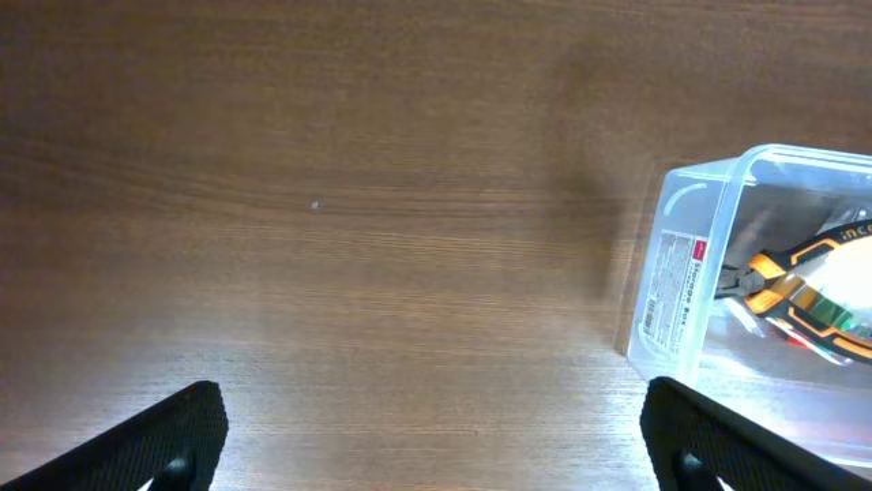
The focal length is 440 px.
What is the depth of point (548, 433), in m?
0.375
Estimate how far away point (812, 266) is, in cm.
33.1
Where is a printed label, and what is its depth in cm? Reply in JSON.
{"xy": [679, 257], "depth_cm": 29.5}
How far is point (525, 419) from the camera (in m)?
0.373
